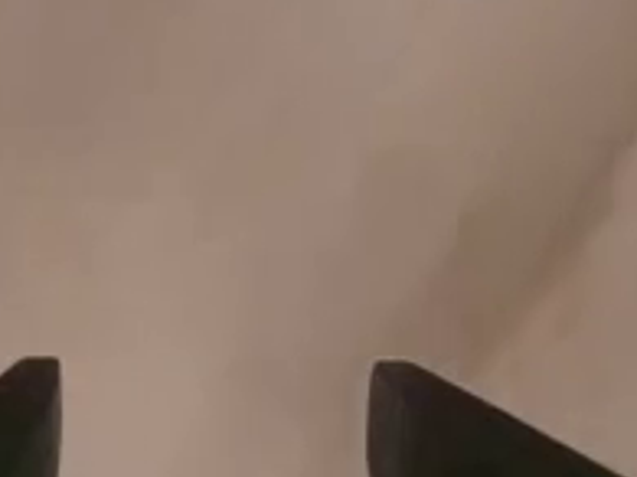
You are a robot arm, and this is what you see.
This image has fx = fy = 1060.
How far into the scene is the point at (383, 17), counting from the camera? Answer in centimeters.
Around 20.5cm.
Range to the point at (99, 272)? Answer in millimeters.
Around 208mm.
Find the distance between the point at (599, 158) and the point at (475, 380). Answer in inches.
Around 2.0in.
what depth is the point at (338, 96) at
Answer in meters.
Around 0.207m.
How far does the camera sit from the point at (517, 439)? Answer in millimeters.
Around 90mm.
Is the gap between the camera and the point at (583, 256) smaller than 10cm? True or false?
False.
